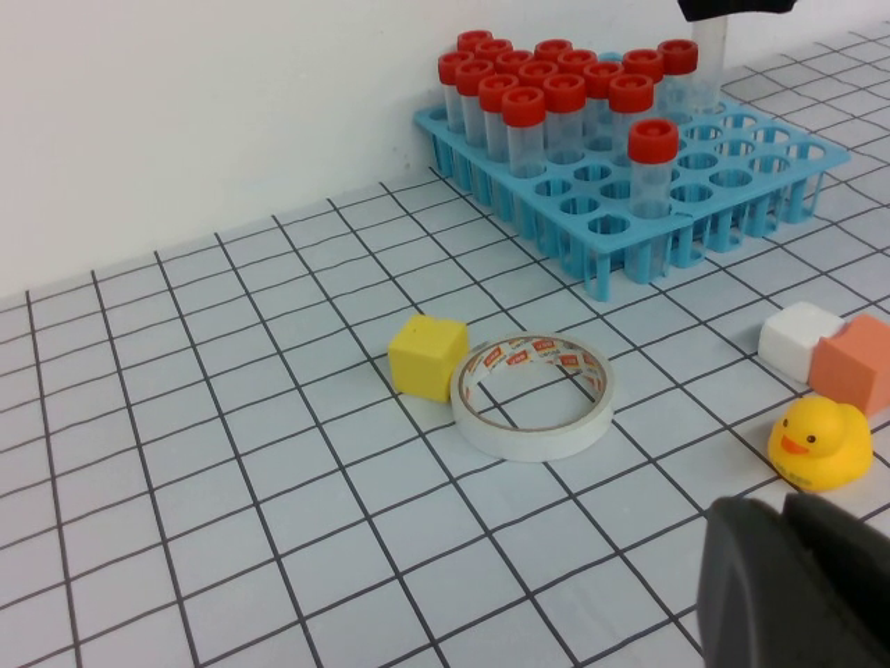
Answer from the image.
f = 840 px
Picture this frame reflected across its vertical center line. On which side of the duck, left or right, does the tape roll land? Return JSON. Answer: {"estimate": "right"}
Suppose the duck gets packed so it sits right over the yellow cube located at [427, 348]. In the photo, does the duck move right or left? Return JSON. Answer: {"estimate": "left"}
